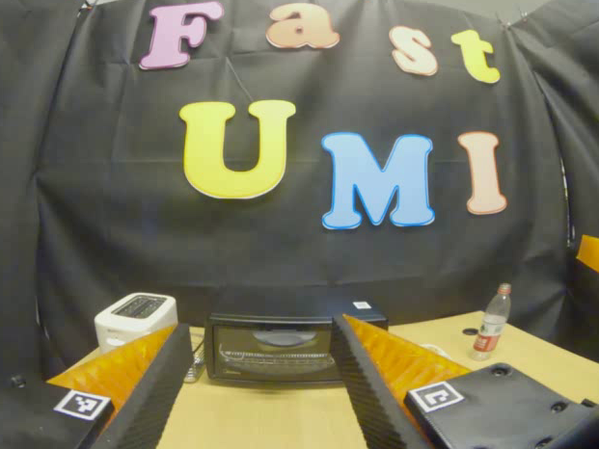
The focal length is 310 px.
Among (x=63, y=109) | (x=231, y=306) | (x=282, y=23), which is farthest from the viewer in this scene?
(x=282, y=23)

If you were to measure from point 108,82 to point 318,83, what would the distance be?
750mm

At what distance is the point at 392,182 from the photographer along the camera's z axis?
0.941 meters

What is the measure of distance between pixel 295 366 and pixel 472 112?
1.102 meters

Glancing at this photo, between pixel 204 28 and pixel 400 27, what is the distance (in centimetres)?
77.8

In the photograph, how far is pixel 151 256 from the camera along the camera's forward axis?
0.864m

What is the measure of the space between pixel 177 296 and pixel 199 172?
0.438 meters

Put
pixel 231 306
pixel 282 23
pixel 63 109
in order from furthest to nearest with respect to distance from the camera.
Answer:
1. pixel 282 23
2. pixel 63 109
3. pixel 231 306

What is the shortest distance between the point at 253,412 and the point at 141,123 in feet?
3.154

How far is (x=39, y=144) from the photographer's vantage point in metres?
0.711

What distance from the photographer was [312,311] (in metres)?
0.601

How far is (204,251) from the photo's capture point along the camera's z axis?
2.896 ft

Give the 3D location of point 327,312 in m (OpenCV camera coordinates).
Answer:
(0.060, 0.200, 0.595)

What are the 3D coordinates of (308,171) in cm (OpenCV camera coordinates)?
(2.8, -18.0, 91.2)

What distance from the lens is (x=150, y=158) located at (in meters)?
0.852

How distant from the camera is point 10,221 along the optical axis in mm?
592

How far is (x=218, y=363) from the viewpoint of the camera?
0.568 metres

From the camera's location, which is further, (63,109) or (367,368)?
(63,109)

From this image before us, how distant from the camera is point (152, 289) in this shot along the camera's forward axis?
2.853ft

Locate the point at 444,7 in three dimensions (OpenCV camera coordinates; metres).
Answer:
(0.744, -1.088, 0.977)

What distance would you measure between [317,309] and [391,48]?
1.029 meters

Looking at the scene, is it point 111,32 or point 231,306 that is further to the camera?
point 111,32
